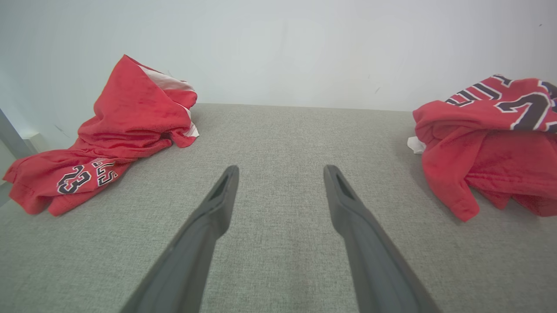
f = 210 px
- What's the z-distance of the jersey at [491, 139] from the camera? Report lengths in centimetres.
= 20.0
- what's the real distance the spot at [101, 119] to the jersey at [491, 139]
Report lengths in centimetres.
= 43.5
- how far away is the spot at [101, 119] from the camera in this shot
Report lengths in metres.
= 0.247
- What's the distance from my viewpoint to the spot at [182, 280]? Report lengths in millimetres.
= 58
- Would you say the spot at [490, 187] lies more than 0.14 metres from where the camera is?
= yes
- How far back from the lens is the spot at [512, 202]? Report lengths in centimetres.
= 22.3
